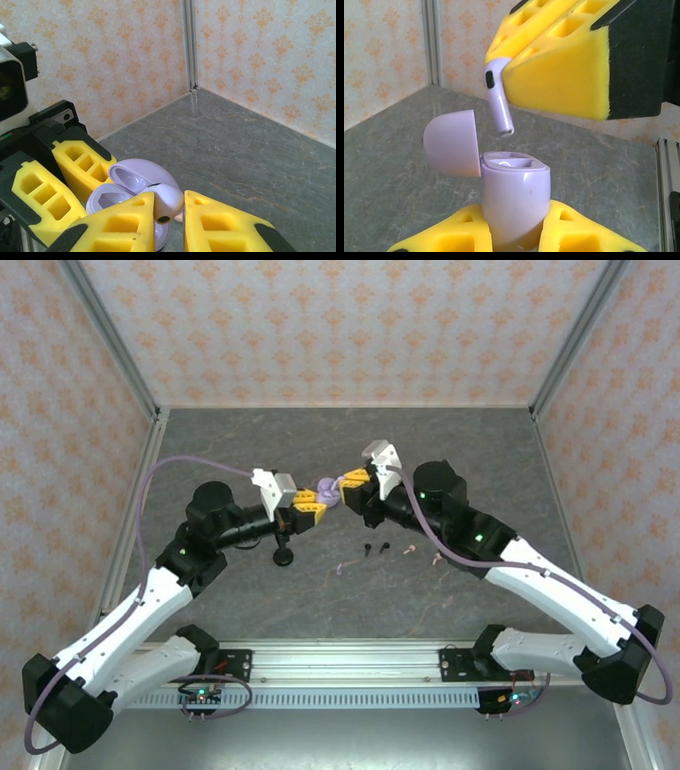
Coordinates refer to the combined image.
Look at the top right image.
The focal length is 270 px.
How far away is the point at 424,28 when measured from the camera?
823 millimetres

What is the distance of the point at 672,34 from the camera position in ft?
0.352

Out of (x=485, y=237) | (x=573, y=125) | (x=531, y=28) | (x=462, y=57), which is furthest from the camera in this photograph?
(x=462, y=57)

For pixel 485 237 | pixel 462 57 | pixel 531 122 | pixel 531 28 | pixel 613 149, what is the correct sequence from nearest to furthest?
pixel 485 237, pixel 531 28, pixel 613 149, pixel 531 122, pixel 462 57

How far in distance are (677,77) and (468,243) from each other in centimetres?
11.3

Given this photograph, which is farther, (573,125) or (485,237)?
(573,125)

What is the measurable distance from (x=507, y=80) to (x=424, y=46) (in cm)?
84.0

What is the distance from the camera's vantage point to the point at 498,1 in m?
0.722

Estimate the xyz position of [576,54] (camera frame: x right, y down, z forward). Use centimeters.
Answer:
(2.1, -2.3, 8.6)

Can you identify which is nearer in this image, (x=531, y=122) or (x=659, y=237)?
(x=659, y=237)

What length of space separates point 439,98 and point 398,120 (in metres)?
0.156

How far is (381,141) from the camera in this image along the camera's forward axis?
61.8 centimetres

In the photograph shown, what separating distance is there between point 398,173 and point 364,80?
0.995 feet

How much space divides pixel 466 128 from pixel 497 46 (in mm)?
49

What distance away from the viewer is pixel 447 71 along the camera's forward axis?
2.978 ft

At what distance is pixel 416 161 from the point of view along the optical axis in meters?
0.568

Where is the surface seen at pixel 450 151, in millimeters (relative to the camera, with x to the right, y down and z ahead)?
(-17, 7, 75)

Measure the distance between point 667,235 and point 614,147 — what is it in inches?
9.76

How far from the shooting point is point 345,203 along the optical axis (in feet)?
1.524

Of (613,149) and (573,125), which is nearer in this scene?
(613,149)

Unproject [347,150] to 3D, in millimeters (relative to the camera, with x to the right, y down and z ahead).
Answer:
(-361, 53, 583)

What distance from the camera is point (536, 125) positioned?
2.395ft

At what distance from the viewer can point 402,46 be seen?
0.769 meters
